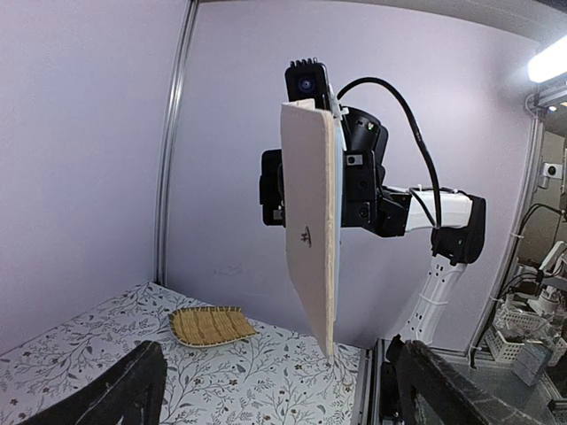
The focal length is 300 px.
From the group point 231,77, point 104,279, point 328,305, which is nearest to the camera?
point 328,305

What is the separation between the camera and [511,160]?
615 millimetres

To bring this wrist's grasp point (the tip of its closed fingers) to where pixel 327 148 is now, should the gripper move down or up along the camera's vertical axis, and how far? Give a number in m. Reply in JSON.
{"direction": "up", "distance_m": 0.070}

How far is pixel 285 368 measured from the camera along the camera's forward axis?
0.630m

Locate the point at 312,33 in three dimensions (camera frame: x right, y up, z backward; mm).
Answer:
(86, 475, -722)

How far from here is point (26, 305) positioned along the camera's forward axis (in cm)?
48.1

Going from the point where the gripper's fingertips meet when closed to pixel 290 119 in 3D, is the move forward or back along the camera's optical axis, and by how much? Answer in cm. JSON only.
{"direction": "forward", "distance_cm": 4.2}

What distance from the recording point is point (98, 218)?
682mm

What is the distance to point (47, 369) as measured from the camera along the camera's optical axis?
43.0 cm

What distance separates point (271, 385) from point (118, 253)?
54.9 centimetres

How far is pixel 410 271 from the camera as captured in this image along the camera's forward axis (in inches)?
29.01

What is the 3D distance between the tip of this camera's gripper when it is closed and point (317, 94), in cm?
20.6

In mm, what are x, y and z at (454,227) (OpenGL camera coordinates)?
(289, -31, -447)

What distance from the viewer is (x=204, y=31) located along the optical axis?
31.91 inches

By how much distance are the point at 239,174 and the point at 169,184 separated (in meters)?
0.252

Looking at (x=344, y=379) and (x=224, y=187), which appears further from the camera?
(x=224, y=187)

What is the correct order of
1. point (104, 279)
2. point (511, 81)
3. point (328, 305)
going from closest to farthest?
point (328, 305) < point (511, 81) < point (104, 279)

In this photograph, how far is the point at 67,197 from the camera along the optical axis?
57.5cm

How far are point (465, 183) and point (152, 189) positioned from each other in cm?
89.2

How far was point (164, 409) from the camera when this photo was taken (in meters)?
0.444

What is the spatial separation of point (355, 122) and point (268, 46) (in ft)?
1.941

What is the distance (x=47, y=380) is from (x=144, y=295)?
434mm

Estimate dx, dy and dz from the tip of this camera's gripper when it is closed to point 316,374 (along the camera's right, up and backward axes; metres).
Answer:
(0.082, -0.330, -0.524)

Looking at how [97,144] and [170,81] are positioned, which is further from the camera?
[170,81]

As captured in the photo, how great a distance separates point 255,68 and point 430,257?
2.284ft

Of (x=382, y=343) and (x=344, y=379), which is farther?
(x=382, y=343)

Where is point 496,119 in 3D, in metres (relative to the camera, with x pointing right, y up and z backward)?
(0.552, 0.229, -0.613)
